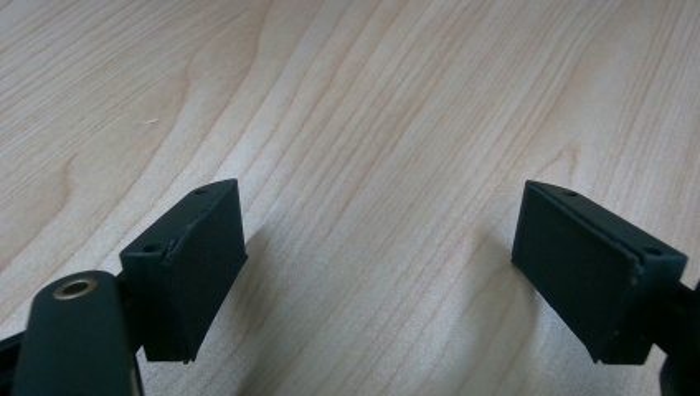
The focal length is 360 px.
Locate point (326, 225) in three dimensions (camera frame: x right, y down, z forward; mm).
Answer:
(-7, 8, 106)

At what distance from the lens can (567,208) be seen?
0.250 ft

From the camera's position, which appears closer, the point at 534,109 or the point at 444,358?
the point at 444,358

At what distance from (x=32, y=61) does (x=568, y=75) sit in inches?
7.99

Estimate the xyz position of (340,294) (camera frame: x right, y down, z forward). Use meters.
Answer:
(-0.002, 0.026, 0.097)

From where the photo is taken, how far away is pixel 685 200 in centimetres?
10.9

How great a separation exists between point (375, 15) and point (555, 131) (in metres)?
0.083

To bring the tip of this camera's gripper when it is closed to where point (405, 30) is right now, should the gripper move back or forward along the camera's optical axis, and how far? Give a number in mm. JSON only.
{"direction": "forward", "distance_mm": 30}

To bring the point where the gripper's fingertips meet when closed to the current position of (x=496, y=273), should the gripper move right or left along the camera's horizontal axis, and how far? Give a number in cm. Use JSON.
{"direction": "right", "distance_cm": 3.0}

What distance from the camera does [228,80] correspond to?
0.430ft

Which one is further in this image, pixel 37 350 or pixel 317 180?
pixel 317 180

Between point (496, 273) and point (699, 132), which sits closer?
point (496, 273)

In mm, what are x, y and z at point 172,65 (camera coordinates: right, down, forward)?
(-67, -50, 134)

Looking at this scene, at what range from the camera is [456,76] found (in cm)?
13.1

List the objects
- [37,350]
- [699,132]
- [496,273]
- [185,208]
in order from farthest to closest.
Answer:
[699,132]
[496,273]
[185,208]
[37,350]

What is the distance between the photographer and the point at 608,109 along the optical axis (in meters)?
0.125

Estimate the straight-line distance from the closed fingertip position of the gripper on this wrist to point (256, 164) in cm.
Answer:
4.4

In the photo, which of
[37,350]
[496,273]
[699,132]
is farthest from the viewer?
[699,132]

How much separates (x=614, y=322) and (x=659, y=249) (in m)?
0.015

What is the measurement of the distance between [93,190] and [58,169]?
1.6 centimetres

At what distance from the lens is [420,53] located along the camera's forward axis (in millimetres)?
137

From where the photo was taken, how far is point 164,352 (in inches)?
2.60

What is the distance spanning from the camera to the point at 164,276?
60 mm

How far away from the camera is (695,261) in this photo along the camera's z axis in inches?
3.96

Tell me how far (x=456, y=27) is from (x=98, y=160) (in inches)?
5.52

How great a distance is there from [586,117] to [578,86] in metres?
0.014

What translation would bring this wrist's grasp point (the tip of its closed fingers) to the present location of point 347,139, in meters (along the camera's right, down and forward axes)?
(-0.011, -0.026, 0.007)
